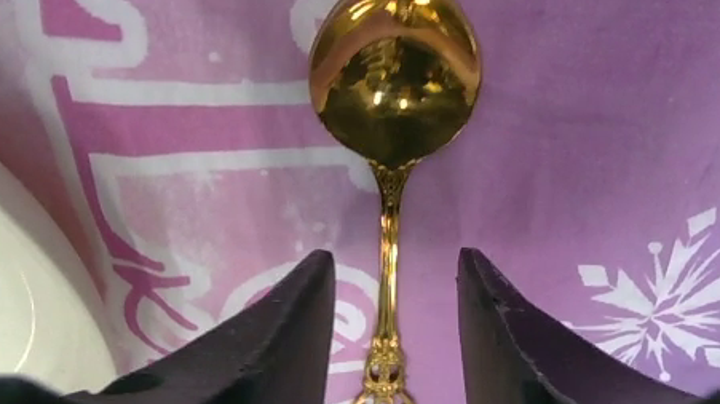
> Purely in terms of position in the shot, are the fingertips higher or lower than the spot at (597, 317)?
Higher.
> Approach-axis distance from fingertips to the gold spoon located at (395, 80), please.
About 0.5 in.
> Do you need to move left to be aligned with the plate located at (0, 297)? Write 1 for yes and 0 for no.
1
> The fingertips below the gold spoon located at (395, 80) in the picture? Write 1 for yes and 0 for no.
1.
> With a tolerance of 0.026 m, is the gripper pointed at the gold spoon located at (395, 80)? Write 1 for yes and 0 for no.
0
